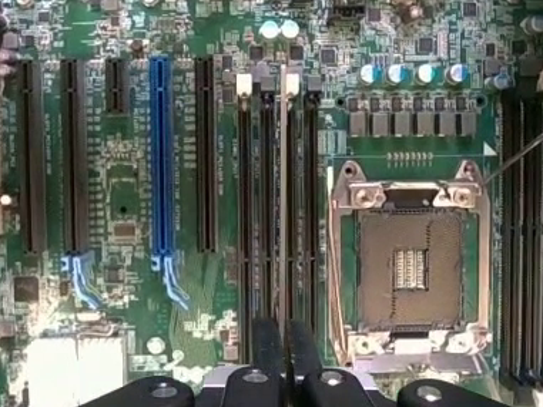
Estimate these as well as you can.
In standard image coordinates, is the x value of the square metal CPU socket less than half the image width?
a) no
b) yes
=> a
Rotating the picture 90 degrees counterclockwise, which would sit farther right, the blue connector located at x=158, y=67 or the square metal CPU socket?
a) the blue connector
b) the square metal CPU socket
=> b
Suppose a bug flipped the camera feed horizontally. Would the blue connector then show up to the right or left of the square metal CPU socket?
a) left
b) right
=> b
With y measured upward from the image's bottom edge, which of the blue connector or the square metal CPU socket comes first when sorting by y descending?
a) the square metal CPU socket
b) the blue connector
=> b
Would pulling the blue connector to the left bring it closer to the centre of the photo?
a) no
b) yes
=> a
